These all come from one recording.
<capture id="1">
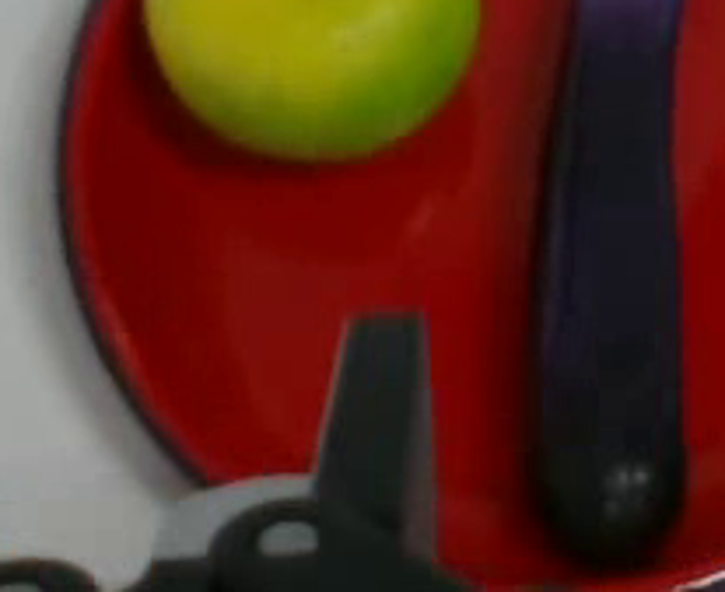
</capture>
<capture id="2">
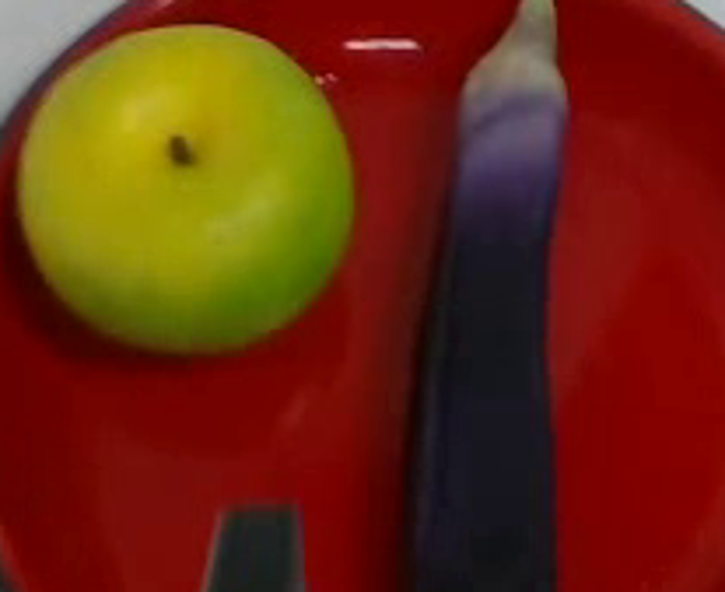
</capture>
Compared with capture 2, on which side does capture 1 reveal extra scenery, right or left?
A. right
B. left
B
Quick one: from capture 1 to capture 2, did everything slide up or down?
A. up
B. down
B
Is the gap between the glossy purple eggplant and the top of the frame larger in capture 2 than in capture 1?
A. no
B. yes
B
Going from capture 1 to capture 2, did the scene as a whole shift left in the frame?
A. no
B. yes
B
